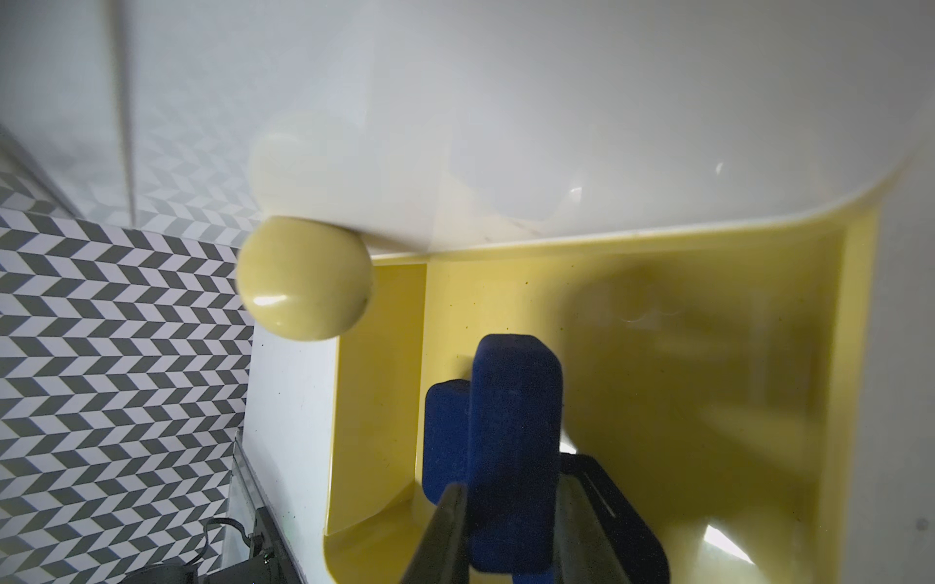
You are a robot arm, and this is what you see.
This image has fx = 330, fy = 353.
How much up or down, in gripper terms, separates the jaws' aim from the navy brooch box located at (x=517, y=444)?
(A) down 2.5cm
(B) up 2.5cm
(B) up 2.5cm
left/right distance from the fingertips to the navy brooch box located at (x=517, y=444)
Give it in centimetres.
Right 0.6cm
